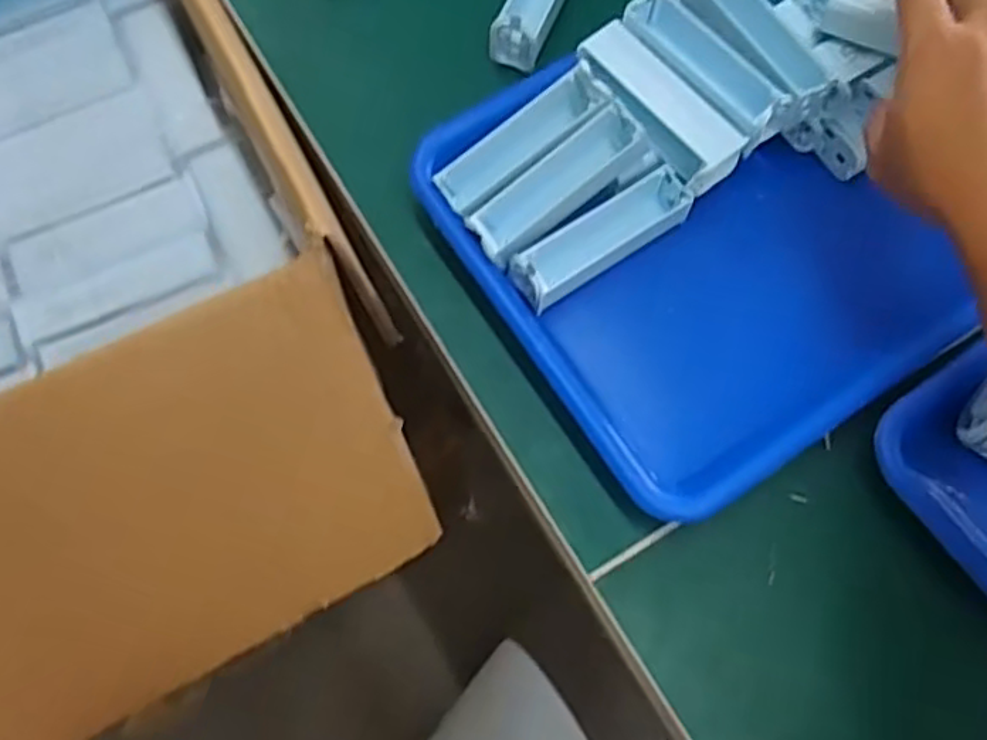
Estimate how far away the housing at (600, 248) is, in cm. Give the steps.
Endpoints: (518, 290), (683, 184)
Physical size ≈ 10.5 cm
Size in the image = √((683 − 518)² + (290 − 184)²) = 196 px
Focal length ≈ 810 px
Distance = focal length × physical size / size in the image = 810 × 10.5 / 196 = 43.4 cm
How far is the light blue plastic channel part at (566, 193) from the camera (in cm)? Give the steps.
Endpoints: (482, 247), (633, 124)
Physical size ≈ 10.3 cm
Size in the image = √((633 − 482)² + (247 − 124)²) = 195 px
Distance = focal length × physical size / size in the image = 810 × 10.3 / 195 = 42.8 cm
